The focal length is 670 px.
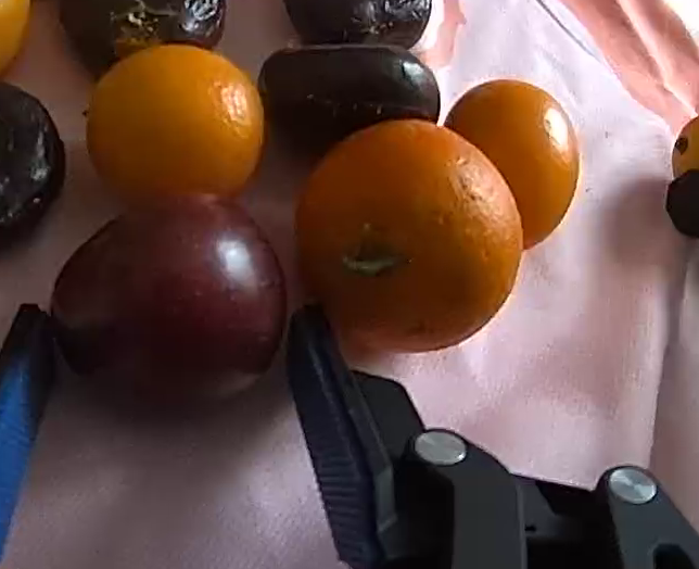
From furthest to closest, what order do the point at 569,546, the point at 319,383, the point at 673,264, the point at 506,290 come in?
1. the point at 673,264
2. the point at 506,290
3. the point at 319,383
4. the point at 569,546

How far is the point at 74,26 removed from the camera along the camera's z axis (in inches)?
5.40

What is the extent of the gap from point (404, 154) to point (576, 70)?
0.387 feet

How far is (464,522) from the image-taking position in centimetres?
7.5

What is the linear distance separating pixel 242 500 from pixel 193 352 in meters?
0.035

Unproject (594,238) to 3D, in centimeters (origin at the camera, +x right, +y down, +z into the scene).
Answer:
(6.7, -0.9, 17.2)

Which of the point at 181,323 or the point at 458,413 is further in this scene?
the point at 458,413

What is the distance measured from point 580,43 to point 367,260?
0.470ft

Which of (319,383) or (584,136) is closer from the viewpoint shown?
(319,383)

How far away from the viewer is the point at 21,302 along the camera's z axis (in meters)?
0.120

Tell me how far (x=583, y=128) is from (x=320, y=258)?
11.2cm

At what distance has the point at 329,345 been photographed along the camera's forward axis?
110 millimetres

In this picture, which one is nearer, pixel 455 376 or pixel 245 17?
pixel 455 376

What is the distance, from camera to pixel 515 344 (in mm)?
152

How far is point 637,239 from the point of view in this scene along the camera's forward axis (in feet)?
0.577

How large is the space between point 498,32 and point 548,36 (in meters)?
0.021

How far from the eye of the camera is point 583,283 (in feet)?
0.538

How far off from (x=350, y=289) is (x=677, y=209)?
0.117m

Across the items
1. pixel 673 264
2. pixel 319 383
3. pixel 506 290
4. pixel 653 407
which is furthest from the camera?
pixel 673 264

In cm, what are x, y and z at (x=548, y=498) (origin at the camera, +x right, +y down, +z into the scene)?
(2.9, 3.0, 8.8)

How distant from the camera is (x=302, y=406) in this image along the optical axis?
0.114 m

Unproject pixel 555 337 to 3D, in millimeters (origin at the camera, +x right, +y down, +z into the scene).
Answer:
(50, 14, 155)

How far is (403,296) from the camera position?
11.7 centimetres
